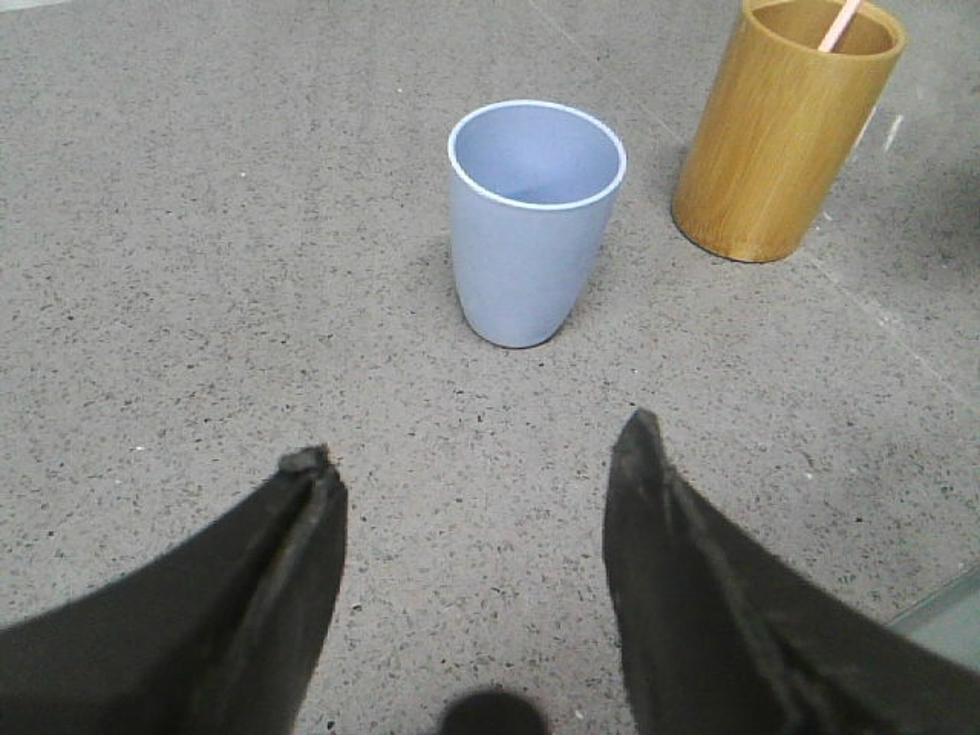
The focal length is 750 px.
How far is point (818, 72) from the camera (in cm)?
35.8
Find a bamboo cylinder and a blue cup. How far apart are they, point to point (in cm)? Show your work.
Bamboo cylinder: pixel (787, 107), depth ≈ 37.4 cm
Blue cup: pixel (539, 169), depth ≈ 37.3 cm
Offset in the image plane ≈ 12.6 cm
Depth offset = 37.4 - 37.3 = 0.1 cm
Total distance = sqrt(offset in the image plane^2 + depth offset^2) = sqrt(12.6^2 + 0.1^2) = 12.6 cm
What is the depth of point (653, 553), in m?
0.10
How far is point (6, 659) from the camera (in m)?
0.06
